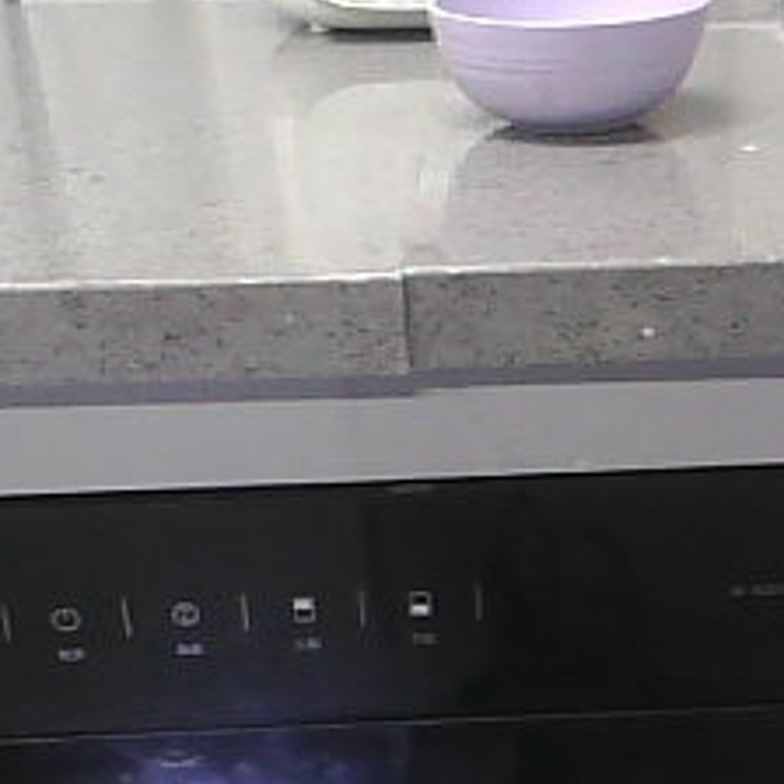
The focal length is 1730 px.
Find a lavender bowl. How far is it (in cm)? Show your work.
Location: (575, 54)
Opposite edges: (442, 54), (694, 54)
Apparent span = 694 - 442 = 252 px
True span ≈ 11.5 cm
Depth = focal length × true span / apparent span = 1730 × 11.5 / 252 = 78.9 cm
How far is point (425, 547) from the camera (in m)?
0.689
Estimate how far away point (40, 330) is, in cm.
63.1
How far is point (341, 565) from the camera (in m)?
0.691
